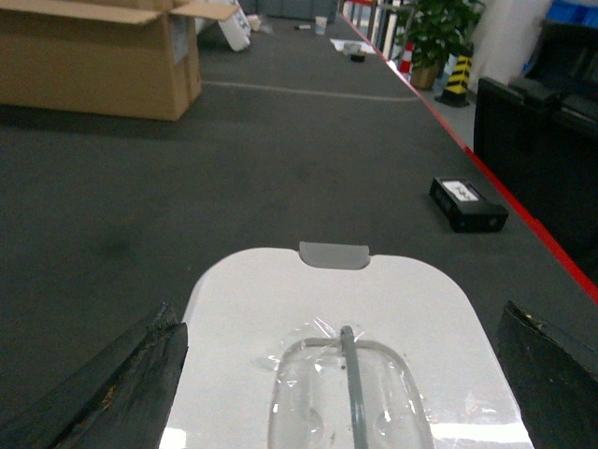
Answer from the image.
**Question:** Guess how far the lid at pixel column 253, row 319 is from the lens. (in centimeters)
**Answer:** About 28.3 centimeters.

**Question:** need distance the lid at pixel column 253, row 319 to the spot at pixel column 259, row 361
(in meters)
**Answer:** ~0.036 meters

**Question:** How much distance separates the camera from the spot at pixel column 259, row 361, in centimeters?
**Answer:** It's about 25.6 centimeters away.

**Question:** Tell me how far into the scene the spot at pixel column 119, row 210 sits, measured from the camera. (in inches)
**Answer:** Depth: 25.4 inches.

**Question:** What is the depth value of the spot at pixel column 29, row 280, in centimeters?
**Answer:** Somewhere near 50.1 centimeters.

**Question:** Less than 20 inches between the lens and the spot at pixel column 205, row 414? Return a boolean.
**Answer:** true

